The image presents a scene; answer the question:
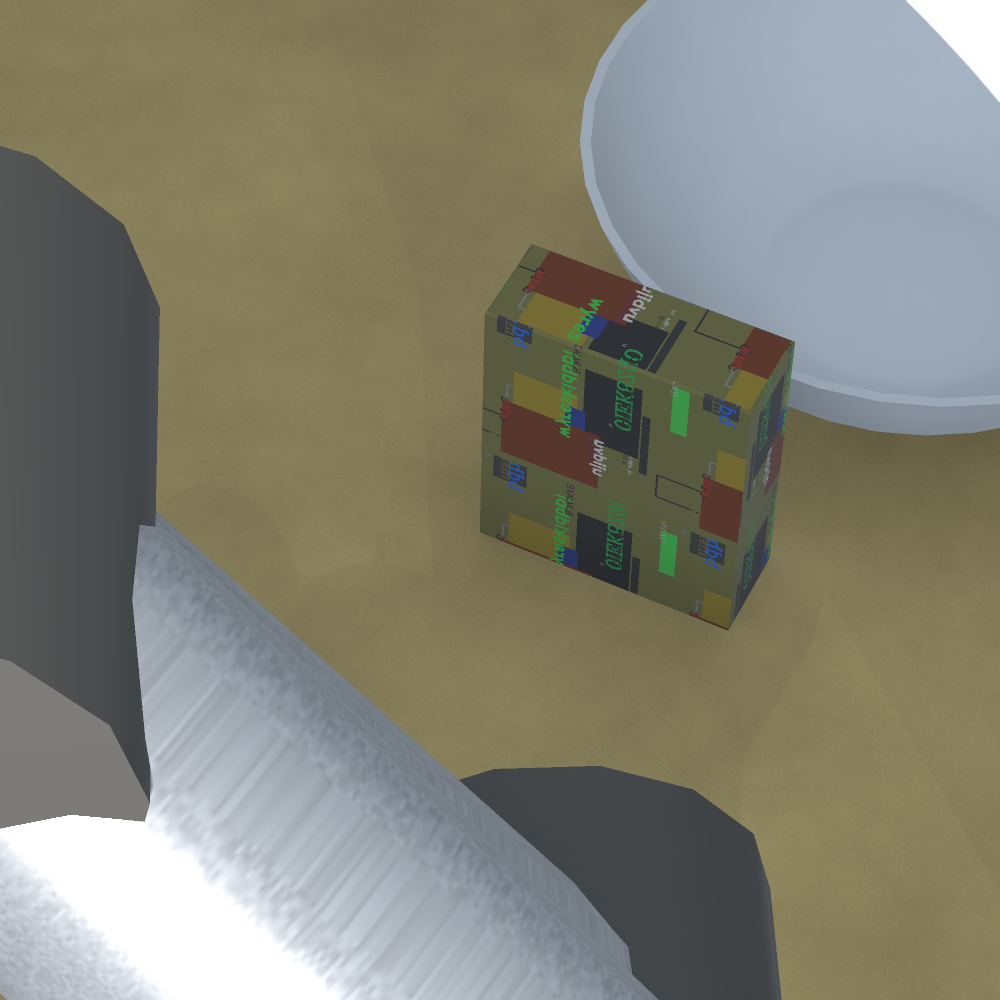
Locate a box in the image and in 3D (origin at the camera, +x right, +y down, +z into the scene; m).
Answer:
[632, 434], at (0.034, -0.017, 0.965)

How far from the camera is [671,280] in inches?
41.60

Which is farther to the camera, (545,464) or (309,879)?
(545,464)

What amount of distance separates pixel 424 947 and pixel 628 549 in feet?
1.445

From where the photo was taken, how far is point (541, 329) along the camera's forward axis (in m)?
0.953

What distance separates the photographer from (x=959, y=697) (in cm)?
99.4

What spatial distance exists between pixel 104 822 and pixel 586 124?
52.0cm

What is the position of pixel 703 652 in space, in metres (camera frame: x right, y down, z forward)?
(0.054, 0.040, 1.002)

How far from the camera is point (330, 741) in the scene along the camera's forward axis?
0.574 meters

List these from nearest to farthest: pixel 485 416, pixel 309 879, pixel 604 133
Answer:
pixel 309 879 → pixel 485 416 → pixel 604 133

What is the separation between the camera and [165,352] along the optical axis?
1066mm

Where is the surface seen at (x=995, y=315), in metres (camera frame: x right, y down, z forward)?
(0.141, -0.052, 1.075)

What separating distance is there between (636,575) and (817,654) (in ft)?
0.172

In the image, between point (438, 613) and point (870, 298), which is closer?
point (438, 613)

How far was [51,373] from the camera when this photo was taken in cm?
56.2

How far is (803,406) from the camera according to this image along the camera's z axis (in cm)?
100.7

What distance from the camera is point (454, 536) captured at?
1.025 m

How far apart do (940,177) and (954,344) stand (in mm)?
65
